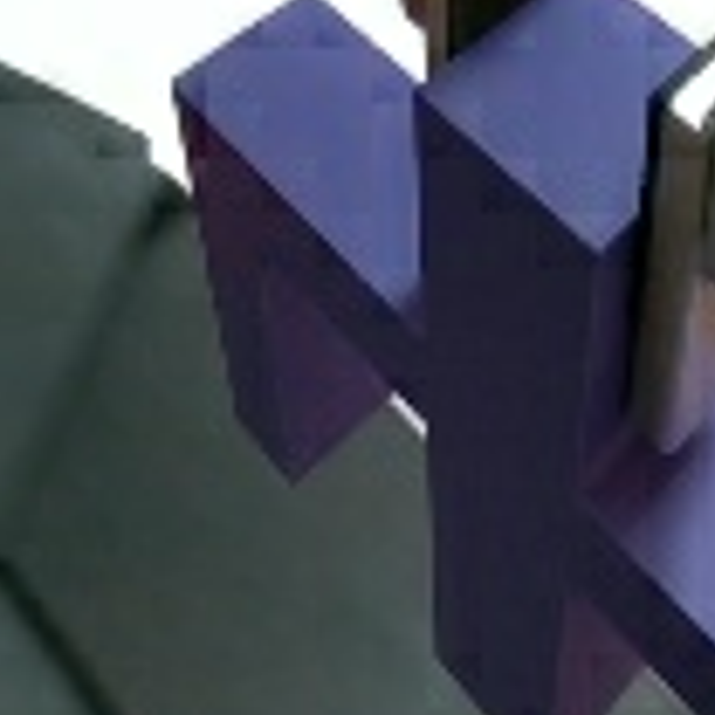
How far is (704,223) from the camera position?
11.3cm

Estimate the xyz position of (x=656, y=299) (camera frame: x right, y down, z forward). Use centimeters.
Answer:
(3.5, -0.5, 12.4)

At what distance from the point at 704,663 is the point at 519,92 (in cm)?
5.9

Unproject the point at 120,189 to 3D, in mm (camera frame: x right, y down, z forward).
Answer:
(-139, -74, 684)

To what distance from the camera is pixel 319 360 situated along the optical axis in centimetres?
22.3

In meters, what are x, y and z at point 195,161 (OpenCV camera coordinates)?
(-0.028, -0.026, 0.201)

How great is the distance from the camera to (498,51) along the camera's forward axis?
0.137 metres

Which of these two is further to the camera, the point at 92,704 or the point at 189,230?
the point at 189,230

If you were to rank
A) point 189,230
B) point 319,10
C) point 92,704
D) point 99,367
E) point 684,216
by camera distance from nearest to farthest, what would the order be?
1. point 684,216
2. point 319,10
3. point 92,704
4. point 99,367
5. point 189,230

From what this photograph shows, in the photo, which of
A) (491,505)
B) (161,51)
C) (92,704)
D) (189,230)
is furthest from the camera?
(161,51)

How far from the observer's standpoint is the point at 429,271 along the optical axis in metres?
0.149

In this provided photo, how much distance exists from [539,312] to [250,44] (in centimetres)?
8.4

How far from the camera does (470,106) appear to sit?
13.3 cm

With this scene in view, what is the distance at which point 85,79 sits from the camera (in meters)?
0.860

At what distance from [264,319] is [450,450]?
0.056m

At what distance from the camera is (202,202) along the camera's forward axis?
0.672 ft

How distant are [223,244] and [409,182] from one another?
1.69 inches

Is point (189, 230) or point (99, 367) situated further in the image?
point (189, 230)

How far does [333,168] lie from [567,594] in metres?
0.066

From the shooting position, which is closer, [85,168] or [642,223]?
[642,223]

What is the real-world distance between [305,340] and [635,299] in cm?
9.8

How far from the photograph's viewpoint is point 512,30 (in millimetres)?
138

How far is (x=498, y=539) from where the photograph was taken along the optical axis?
165mm
